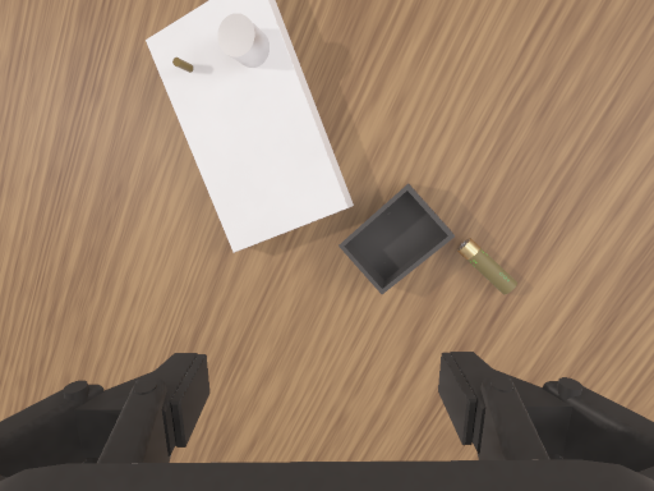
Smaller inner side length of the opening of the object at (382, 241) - 0.045 m
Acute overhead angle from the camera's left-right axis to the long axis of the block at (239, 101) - 68 deg
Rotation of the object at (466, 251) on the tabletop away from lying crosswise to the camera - 43 deg
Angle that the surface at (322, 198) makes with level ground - 0 deg
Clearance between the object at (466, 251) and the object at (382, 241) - 0.012 m
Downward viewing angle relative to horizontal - 73 deg
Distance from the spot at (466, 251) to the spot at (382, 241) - 0.067 m
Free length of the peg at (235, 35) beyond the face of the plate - 0.028 m
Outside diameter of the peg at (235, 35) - 0.028 m
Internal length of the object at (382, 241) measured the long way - 0.065 m
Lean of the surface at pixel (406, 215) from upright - 90 deg
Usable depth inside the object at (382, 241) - 0.026 m
